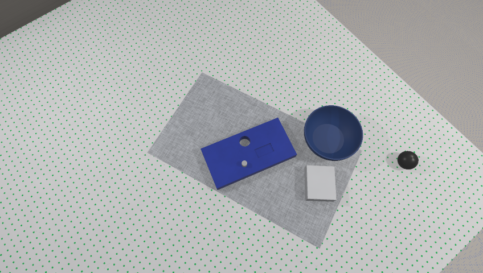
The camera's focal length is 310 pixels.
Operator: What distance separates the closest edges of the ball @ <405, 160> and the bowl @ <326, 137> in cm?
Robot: 10
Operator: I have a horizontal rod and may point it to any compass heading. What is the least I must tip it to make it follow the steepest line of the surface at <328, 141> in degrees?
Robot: 0
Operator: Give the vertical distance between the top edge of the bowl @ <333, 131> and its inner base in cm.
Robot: 5
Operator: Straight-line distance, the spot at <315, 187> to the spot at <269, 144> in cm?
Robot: 14
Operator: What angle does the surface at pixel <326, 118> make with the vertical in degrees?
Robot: 46
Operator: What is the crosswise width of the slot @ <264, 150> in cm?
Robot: 2
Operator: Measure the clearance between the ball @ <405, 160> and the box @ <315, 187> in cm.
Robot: 15
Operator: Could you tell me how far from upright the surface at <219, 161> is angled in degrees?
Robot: 90
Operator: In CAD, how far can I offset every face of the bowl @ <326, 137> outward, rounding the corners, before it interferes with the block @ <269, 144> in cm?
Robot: 3
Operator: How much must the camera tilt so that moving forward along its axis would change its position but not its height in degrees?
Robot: 70
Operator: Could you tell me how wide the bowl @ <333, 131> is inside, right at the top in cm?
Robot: 13
